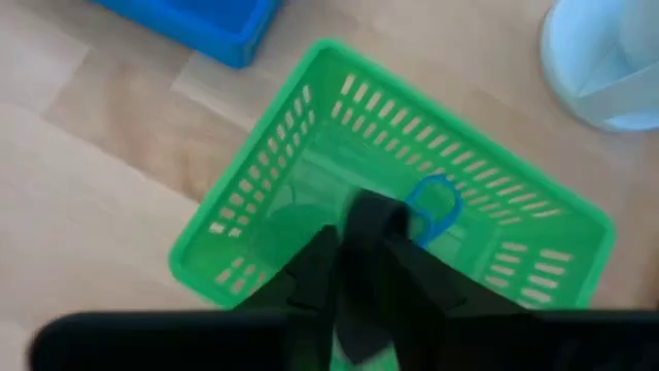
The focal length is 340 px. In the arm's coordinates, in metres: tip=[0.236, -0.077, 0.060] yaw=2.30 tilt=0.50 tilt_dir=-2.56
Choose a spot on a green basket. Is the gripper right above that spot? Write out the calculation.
Green basket: at (391, 176)
Going straight down, the gripper lands at: (336, 235)
Gap right in the picture ≈ 0.031 m
Gap up in the picture ≈ 0.034 m
Picture right, in the arm's axes = (cos(yaw), sin(yaw)) = (cos(2.30), sin(2.30)) = (-0.666, 0.746)
Picture up, in the arm's axes = (-sin(yaw), cos(yaw)) = (-0.746, -0.666)
Move = gap right × picture right + gap up × picture up = 0.031 × (-0.666, 0.746) + 0.034 × (-0.746, -0.666) = (-0.046, 0.000) m
Target = tip + move = (0.236, -0.077) + (-0.046, 0.000) = (0.190, -0.077) m
Length of the move = √((-0.046)² + 0.000²) = 0.046 m
Lined up (within 0.02 m)? 0.046 ≥ 0.02, so no
